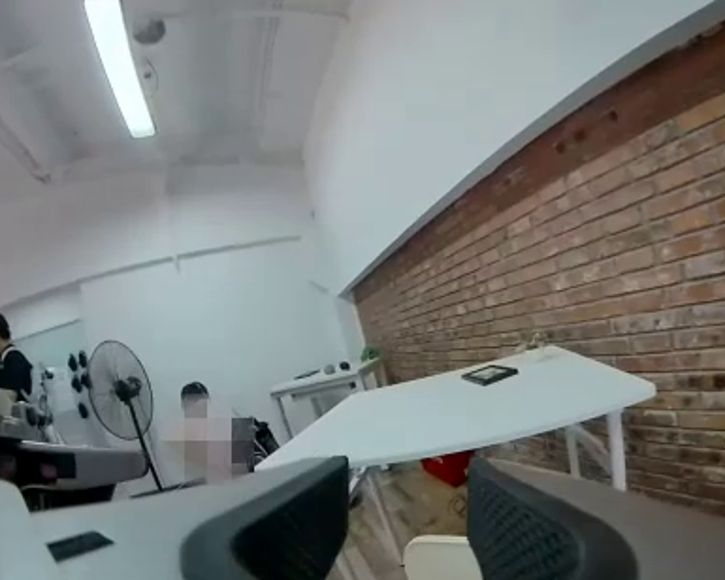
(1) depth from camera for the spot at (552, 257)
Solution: 81.3 centimetres or so.
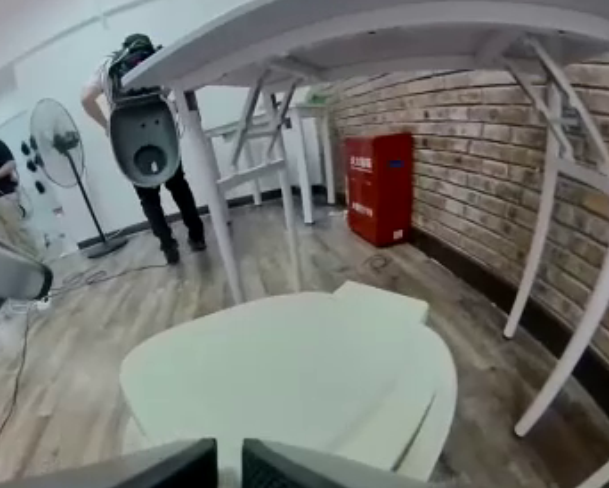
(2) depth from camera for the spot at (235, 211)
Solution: 257.7 centimetres or so.
